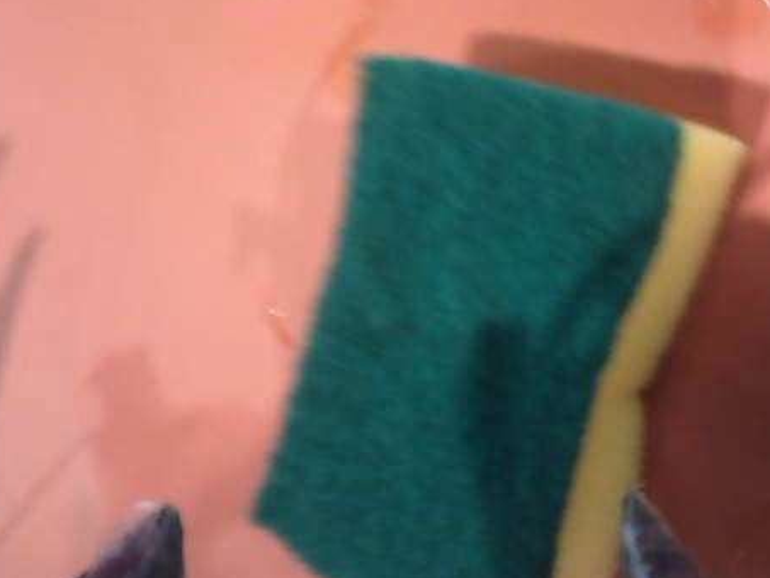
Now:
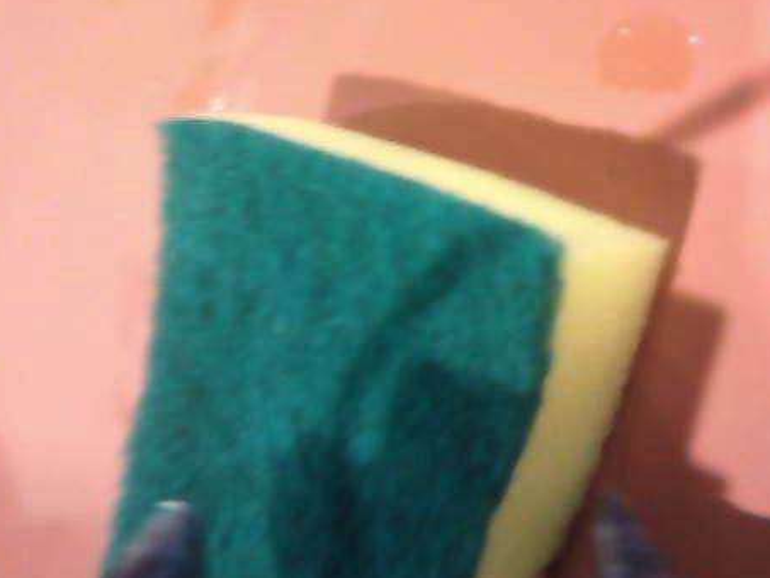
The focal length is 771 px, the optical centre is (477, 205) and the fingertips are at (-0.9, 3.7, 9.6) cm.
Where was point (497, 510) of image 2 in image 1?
[621, 318]
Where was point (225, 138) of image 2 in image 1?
[414, 67]
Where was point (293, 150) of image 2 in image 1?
[472, 74]
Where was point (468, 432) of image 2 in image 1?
[607, 256]
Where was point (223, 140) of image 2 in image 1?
[413, 68]
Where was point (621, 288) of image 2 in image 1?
[715, 167]
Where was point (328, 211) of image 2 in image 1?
[500, 110]
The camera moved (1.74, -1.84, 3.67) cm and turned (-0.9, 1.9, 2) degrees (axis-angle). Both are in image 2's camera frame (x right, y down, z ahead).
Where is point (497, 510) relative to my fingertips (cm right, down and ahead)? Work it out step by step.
Match in image 1: (621, 318)
Lens distortion: small
Without the rotation = (621, 318) rotated by (0.9, -1.9, -2) degrees = (598, 300)
Shift in y = 300 - 510 = -210 px
Pixels from centre = 300 - 205 = 95 px
Depth = (focal length * move down - pixels from centre * move ahead) / shift = (771 * (-1.84) - 95 * 3.67) / (-210) = (-1418.64 - 348.65) / (-210) = -1767.29 / (-210) = 8.4 cm
Right of the camera = (x - centre x) * depth / focal length = (497 - 477) * 8.4 / 771 = 0.2 cm
Down from the camera = (y - centre y) * depth / focal length = (510 - 205) * 8.4 / 771 = 3.3 cm
Offset = (right, down, depth) - fingertips = (0.2, 3.3, 8.4) - (-0.9, 3.7, 9.6) = (1.1, -0.4, -1.2) cm
Between the fingers? yes
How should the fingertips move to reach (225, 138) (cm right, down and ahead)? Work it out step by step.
Match in image 1: (414, 67)
Lens distortion: small
Without the rotation = (414, 67) rotated by (0.9, -1.9, -2) degrees = (383, 57)
Shift in x = 383 - 225 = 158 px
Pixels from centre = 383 - 477 = -94 px
Depth = (focal length * move right - pixels from centre * move ahead) / shift = (771 * 1.74 - (-94) * 3.67) / 158 = (1341.54 - (-344.98)) / 158 = 1686.52 / 158 = 10.7 cm
Right of the camera = (x - centre x) * depth / focal length = (225 - 477) * 10.7 / 771 = -3.5 cm
Down from the camera = (y - centre y) * depth / focal length = (138 - 205) * 10.7 / 771 = -0.9 cm
Offset = (right, down, depth) - fingertips = (-3.5, -0.9, 10.7) - (-0.9, 3.7, 9.6) = (-2.6, -4.6, 1.1) cm
Between the fingers? no
